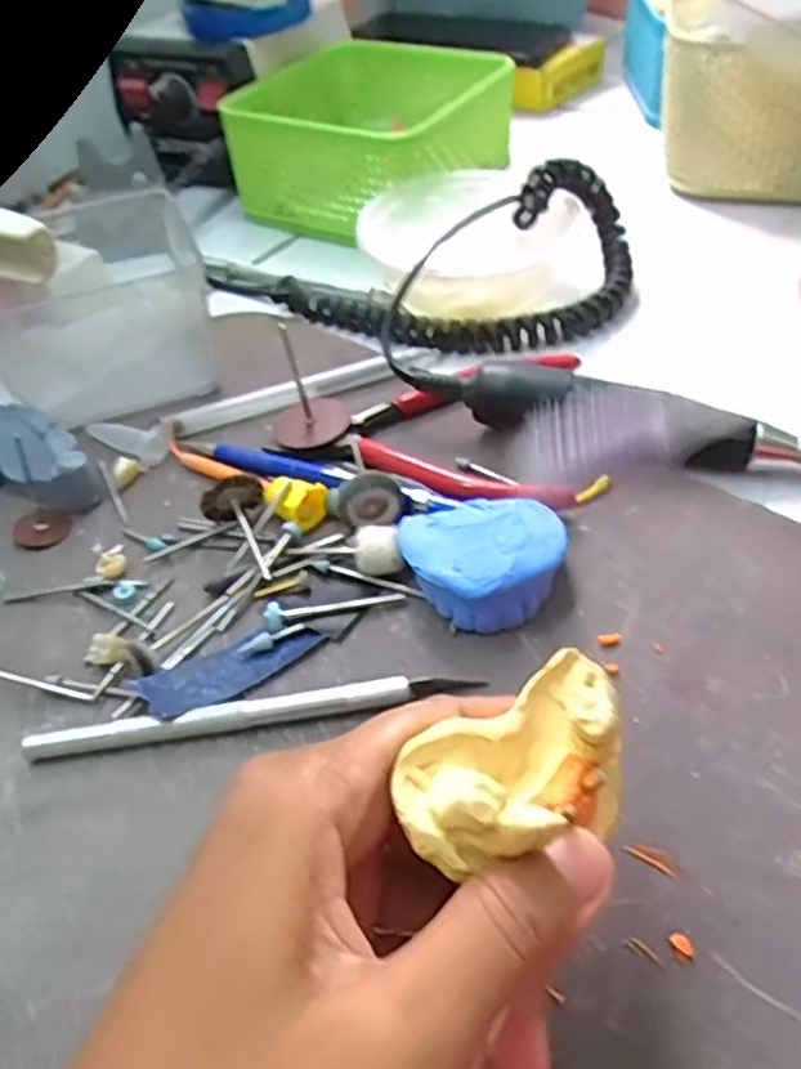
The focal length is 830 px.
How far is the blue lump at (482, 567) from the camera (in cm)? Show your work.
Edge pixels: (396, 543), (568, 543)
Actual span across the line of sight ~ 5.7 cm
Span in pixels = 568 - 396 = 172 px
Depth = focal length * actual span / span in pixels = 830 * 5.7 / 172 = 27.5 cm
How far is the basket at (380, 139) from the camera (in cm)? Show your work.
Edge pixels: (239, 198), (511, 61)
Actual span across the line of sight ~ 17.7 cm
Span in pixels = sqrt((511 - 239)**2 + (198 - 61)**2) = 305 px
Depth = focal length * actual span / span in pixels = 830 * 17.7 / 305 = 48.2 cm
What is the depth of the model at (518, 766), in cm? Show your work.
Edge pixels: (389, 796), (621, 729)
Actual span across the line of sight ~ 5.0 cm
Span in pixels = sqrt((621 - 389)**2 + (796 - 729)**2) = 241 px
Depth = focal length * actual span / span in pixels = 830 * 5.0 / 241 = 17.2 cm
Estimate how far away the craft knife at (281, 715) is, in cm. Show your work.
Edge pixels: (23, 750), (476, 680)
Actual span across the line of sight ~ 13.9 cm
Span in pixels = sqrt((476 - 23)**2 + (750 - 680)**2) = 458 px
Depth = focal length * actual span / span in pixels = 830 * 13.9 / 458 = 25.2 cm
